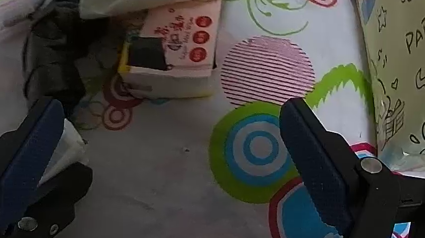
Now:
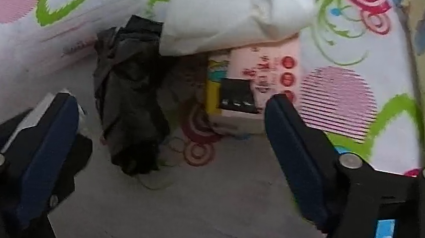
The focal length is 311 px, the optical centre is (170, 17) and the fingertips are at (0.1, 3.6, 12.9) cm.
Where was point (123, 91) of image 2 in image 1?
[40, 48]
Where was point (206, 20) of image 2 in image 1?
out of view
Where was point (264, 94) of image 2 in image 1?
[176, 51]
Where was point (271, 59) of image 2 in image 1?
[186, 19]
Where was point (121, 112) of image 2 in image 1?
[35, 67]
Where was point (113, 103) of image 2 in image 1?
[30, 60]
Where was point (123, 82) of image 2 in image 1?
[40, 41]
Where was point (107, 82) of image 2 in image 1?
[28, 42]
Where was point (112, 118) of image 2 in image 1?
[28, 74]
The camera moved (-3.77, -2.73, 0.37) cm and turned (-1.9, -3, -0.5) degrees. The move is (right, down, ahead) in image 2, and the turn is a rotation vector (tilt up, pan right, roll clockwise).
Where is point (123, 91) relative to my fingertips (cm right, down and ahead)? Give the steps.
In image 1: (40, 48)
Lens distortion: too large to triangulate
Estimated depth ≈ 15.7 cm
Right of the camera = (x - centre x) · depth / focal length = (123 - 170) · 15.7 / 311 = -2.4 cm
Down from the camera = (y - centre y) · depth / focal length = (91 - 17) · 15.7 / 311 = 3.7 cm
From the fingertips = (right, down, depth) - fingertips = (-2.4, 3.7, 15.7) - (0.1, 3.6, 12.9) = (-2.5, 0.1, 2.8) cm
Between the fingers? no
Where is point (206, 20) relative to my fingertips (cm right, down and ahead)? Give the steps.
In image 1: out of view, so can't triangulate
Estimated depth ≈ 16.5 cm
Right of the camera = (x - centre x) · depth / focal length = (206 - 170) · 16.5 / 311 = 1.9 cm
Down from the camera = (y - centre y) · depth / focal length = (20 - 17) · 16.5 / 311 = 0.2 cm
From the fingertips = (right, down, depth) - fingertips = (1.9, 0.2, 16.5) - (0.1, 3.6, 12.9) = (1.8, -3.4, 3.6) cm
Between the fingers? no
